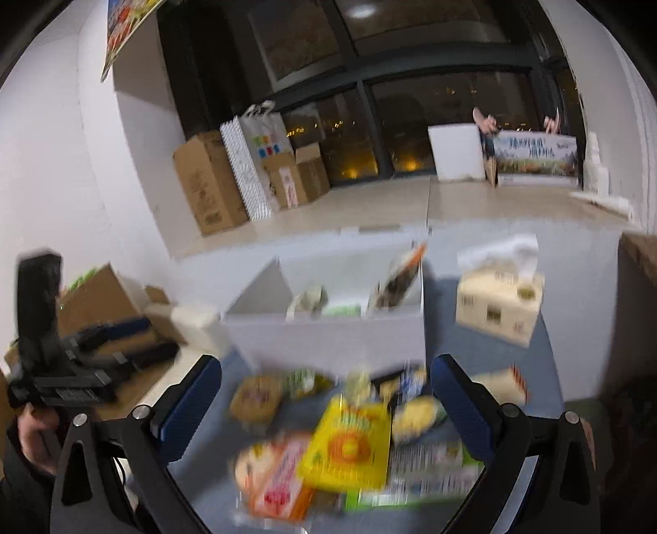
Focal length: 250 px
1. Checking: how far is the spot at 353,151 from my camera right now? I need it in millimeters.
974 millimeters or so.
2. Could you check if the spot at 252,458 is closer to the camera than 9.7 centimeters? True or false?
False
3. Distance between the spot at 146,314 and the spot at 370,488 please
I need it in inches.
About 53.5 inches apart.
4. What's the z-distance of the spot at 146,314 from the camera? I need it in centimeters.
Its depth is about 108.1 centimeters.
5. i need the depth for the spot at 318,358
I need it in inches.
That's 12.8 inches.
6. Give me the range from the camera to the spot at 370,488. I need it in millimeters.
It's 167 millimeters away.
